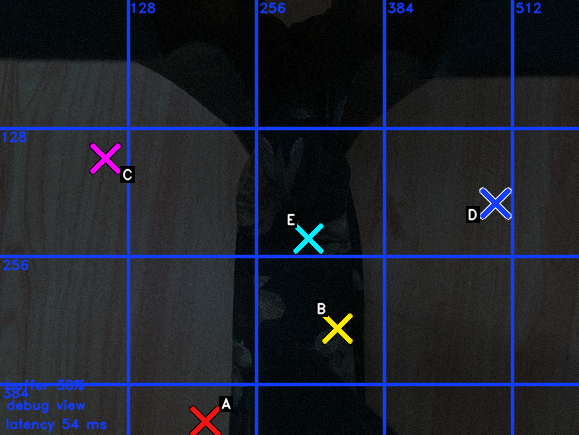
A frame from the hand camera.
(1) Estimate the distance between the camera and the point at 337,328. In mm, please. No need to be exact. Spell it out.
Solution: One hundred forty-seven millimetres
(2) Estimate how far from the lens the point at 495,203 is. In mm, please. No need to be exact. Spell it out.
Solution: One hundred fifty-four millimetres
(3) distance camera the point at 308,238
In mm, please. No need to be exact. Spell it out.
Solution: One hundred forty-three millimetres
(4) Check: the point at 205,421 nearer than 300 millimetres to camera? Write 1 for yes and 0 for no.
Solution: 1
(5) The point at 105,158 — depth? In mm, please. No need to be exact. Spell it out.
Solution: One hundred fifty-five millimetres
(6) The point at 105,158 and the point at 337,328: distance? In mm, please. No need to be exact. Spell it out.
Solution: Ninety-nine millimetres
